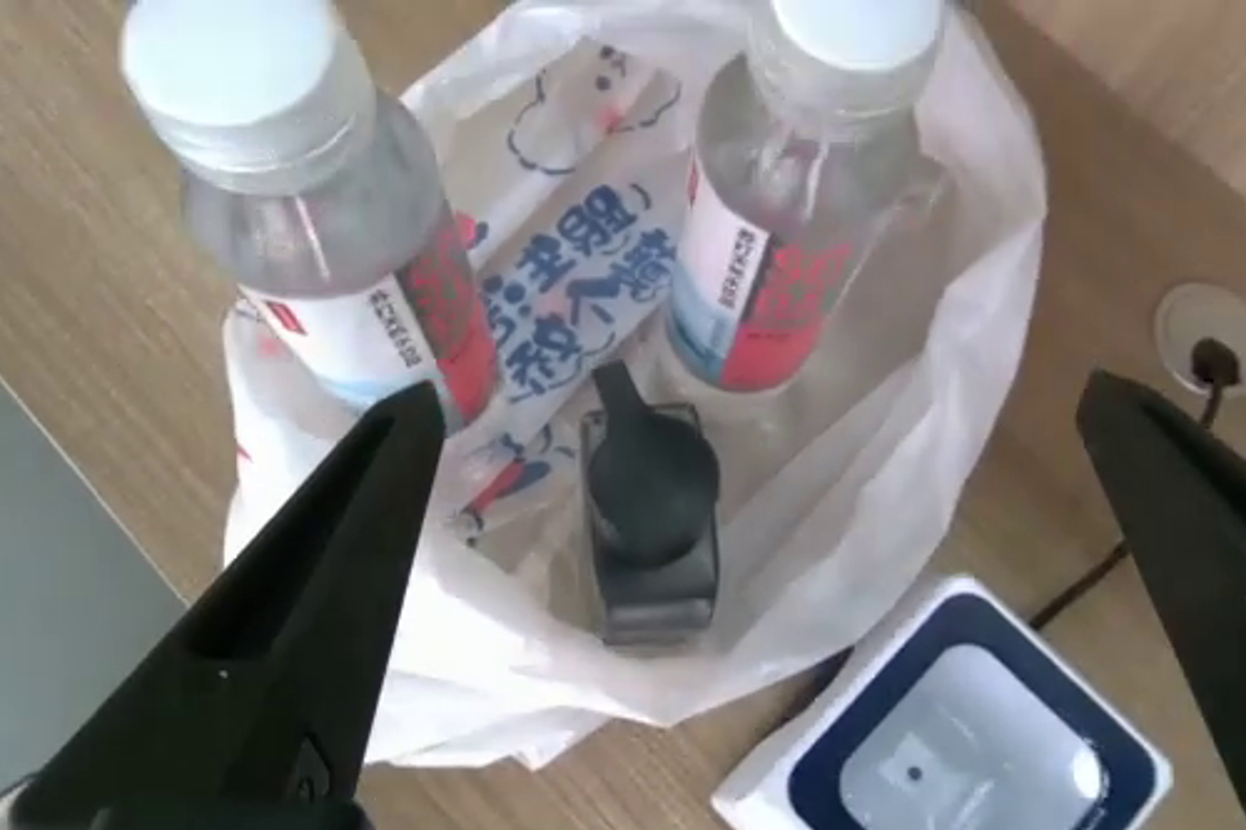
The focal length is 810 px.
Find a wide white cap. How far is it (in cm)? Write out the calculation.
Location: (853, 41)
Endpoints: (786, 36), (938, 36)
Span in the image = 938 − 786 = 152 px
Real span ≈ 3.2 cm
Depth = focal length × real span / span in the image = 810 × 3.2 / 152 = 17.1 cm
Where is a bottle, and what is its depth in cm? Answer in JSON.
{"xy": [372, 332], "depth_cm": 19.4}
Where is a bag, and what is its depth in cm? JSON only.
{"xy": [559, 123], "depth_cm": 33.5}
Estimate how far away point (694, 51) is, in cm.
34.5
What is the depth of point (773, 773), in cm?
25.6
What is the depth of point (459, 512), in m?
0.32
